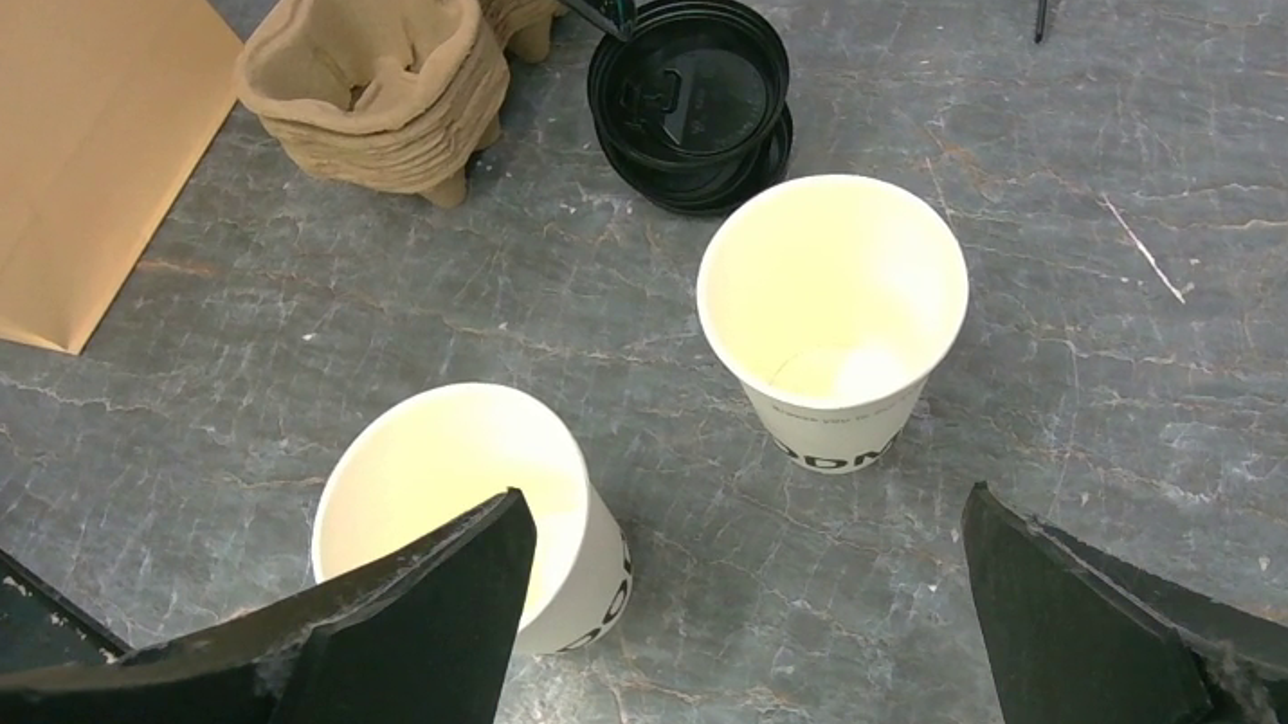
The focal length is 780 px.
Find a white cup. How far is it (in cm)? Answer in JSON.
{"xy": [469, 440], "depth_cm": 26.4}
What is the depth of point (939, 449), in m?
0.347
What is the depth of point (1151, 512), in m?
0.327
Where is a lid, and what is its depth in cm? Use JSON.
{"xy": [687, 83], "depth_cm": 36.8}
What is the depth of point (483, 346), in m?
0.391
